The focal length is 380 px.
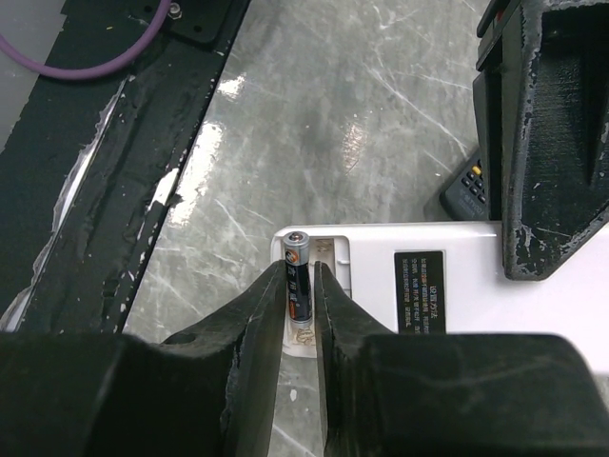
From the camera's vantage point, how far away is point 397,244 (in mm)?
135

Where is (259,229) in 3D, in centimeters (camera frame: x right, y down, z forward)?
(-4.1, 0.3, 29.7)

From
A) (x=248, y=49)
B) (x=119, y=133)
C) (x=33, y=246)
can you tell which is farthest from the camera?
(x=248, y=49)

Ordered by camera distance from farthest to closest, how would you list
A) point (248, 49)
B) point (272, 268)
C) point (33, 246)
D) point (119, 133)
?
point (248, 49) > point (119, 133) > point (33, 246) > point (272, 268)

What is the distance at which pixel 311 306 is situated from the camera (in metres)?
0.148

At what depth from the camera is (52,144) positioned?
0.893ft

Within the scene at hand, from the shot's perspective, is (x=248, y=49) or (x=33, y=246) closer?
(x=33, y=246)

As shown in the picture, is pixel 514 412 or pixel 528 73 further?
pixel 528 73

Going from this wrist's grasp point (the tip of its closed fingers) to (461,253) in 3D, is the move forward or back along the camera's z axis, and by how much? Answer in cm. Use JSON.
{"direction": "back", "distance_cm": 1.9}

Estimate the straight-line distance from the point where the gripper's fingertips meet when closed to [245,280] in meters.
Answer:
0.149

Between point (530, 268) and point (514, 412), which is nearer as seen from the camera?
point (514, 412)

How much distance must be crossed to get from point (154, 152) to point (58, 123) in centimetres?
7.1

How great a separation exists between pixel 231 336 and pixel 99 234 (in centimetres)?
23.9

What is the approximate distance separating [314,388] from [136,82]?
10.88 inches

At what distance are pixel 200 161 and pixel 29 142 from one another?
4.73 inches

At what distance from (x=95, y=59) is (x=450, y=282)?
11.94 inches

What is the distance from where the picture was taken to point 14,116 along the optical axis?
0.270 m

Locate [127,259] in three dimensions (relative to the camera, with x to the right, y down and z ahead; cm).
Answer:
(-13.6, 2.4, 27.4)

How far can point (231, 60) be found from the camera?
0.312 meters

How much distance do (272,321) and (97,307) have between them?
0.214 meters

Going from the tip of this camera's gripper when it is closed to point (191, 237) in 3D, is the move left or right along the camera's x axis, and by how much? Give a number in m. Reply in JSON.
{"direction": "left", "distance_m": 0.086}

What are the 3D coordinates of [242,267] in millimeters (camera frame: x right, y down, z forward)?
(-54, 31, 290)

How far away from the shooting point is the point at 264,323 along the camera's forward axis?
0.091 m

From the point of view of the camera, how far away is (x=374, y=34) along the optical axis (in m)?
0.342

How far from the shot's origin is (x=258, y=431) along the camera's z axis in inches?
3.34

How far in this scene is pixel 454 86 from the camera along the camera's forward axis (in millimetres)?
351

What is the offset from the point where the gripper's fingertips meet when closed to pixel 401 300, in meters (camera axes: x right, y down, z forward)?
(0.038, 0.009, -0.012)
